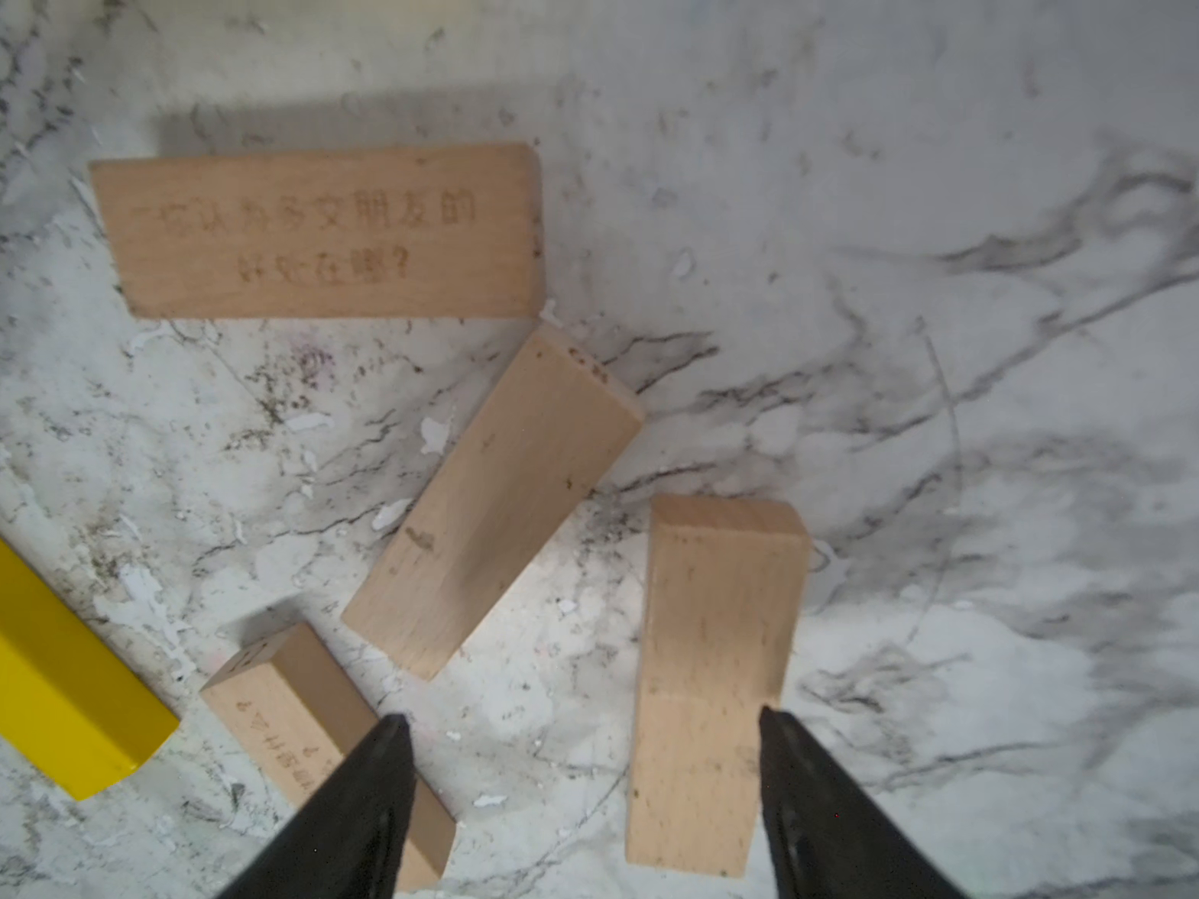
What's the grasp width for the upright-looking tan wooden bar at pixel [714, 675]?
Roughly 0.029 meters

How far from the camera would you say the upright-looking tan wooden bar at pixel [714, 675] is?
Roughly 0.107 meters

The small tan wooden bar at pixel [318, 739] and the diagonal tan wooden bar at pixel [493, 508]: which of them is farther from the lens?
The small tan wooden bar

